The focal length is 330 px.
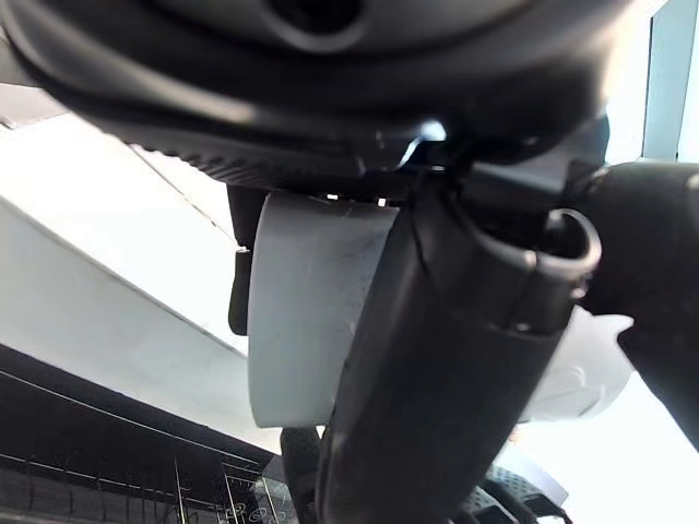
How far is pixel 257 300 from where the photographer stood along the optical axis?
86 mm

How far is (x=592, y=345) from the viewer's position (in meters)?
0.093

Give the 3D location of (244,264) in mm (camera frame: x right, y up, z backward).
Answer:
(-37, 3, -101)

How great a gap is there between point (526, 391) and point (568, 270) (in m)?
0.024

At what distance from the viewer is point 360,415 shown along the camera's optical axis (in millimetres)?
69

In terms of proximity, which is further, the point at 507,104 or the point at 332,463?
the point at 332,463

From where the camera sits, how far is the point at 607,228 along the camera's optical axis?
0.251 feet

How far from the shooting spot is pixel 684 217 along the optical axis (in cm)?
6.9

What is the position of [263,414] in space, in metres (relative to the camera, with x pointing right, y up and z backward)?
(-0.028, -0.039, -0.093)

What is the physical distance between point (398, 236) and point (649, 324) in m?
0.062

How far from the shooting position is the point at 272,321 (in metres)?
0.087

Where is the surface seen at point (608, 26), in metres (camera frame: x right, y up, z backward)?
(0.030, 0.031, -0.041)

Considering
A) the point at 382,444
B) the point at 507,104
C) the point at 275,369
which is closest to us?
the point at 507,104

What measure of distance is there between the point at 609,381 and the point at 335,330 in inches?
3.15

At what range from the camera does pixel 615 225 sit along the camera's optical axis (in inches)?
2.98

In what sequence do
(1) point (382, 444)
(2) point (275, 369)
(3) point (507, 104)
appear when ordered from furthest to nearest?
(2) point (275, 369)
(1) point (382, 444)
(3) point (507, 104)

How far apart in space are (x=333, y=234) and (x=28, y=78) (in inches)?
2.32

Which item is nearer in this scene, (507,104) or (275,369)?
(507,104)

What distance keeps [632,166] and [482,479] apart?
80 mm

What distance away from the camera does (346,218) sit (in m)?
0.088

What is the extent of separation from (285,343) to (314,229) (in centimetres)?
3.1

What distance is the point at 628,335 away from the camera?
0.262ft
